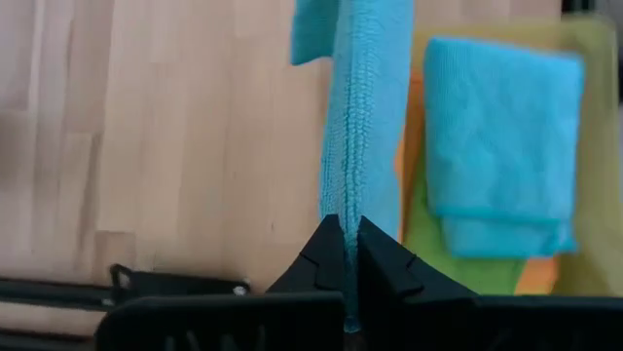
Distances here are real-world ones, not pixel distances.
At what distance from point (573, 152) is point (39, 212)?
1.639 ft

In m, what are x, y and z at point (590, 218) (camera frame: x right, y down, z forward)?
(0.219, 0.032, 0.247)

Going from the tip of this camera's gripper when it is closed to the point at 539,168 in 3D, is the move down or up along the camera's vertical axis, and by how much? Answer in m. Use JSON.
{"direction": "up", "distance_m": 0.027}

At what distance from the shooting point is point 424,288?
6.1cm

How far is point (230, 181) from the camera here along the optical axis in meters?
0.322

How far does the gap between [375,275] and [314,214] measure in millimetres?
252

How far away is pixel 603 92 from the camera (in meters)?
0.246

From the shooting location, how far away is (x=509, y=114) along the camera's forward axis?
0.233 m

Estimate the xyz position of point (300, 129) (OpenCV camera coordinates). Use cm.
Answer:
(-1.4, -5.0, 31.9)

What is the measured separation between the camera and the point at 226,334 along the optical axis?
3.6 centimetres

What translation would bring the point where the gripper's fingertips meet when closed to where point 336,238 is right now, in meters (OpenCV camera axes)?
(-0.004, -0.003, -0.024)

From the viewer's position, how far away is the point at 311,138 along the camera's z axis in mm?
318

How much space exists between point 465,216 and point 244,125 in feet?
0.723

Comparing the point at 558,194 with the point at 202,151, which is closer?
the point at 558,194

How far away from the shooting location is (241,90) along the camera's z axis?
0.323 metres

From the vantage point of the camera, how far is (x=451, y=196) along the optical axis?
234 millimetres

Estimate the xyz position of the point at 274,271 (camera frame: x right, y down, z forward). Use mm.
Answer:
(-41, 93, 318)

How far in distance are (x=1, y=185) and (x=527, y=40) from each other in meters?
0.547

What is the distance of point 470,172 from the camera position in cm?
23.2

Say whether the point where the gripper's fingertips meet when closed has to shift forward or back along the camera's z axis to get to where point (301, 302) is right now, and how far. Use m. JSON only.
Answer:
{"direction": "back", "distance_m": 0.073}

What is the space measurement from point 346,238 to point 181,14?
0.339 metres

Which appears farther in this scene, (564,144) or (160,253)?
(160,253)

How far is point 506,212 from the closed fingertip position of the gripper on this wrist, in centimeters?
18.2

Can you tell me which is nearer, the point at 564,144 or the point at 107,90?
the point at 564,144

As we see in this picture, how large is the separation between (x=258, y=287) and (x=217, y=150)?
14.5 cm
